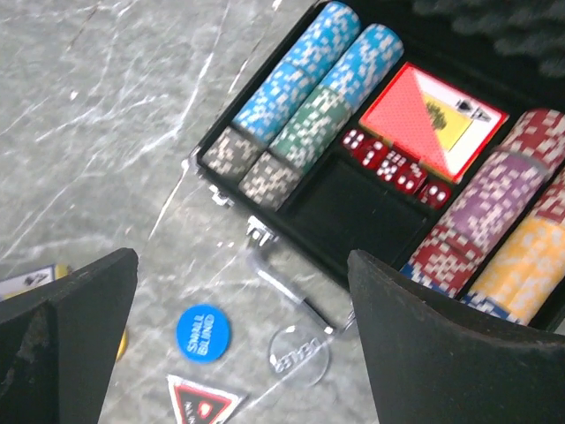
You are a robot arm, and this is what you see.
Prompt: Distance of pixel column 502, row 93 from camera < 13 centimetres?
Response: No.

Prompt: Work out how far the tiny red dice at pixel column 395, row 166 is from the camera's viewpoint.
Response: 31.2 centimetres.

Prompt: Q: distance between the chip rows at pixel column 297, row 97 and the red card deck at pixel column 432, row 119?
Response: 11.1 centimetres.

